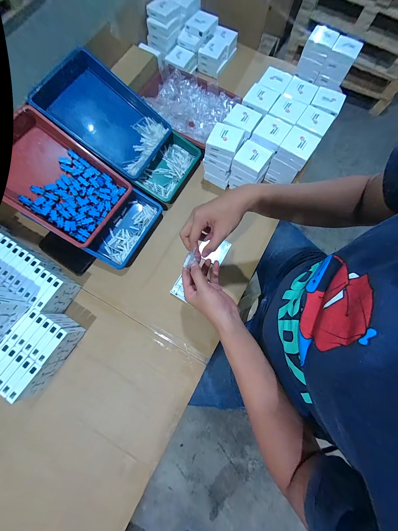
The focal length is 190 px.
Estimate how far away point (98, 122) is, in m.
0.53
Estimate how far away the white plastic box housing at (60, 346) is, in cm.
47.1
